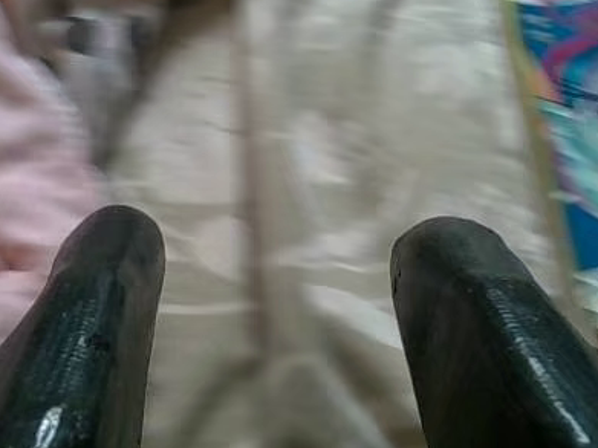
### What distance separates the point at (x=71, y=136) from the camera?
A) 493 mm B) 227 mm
B)

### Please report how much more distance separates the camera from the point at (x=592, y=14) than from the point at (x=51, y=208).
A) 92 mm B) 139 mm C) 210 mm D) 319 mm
B)

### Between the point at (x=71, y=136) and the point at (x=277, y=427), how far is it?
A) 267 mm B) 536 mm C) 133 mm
C)

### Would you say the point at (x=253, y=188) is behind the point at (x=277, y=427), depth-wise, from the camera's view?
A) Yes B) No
A)

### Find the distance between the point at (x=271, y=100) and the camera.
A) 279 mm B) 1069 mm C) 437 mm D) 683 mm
A)

